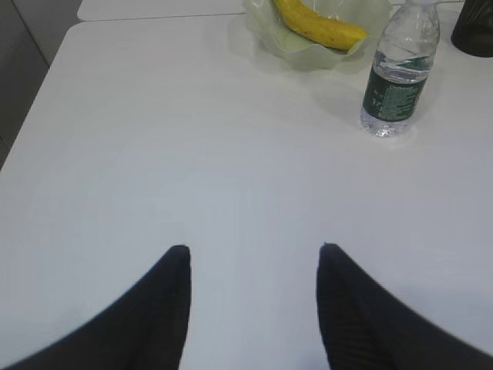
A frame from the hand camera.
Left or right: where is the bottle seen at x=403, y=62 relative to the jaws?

Right, I think.

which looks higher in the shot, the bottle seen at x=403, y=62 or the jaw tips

The bottle seen at x=403, y=62 is higher in the shot.

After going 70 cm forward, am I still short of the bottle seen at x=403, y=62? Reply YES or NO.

NO

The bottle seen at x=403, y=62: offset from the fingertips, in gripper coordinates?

It's 15.3 cm right, 3.8 cm up and 29.9 cm forward.

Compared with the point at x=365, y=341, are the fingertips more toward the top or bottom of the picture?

The fingertips are nearer the top of the picture than the point at x=365, y=341.

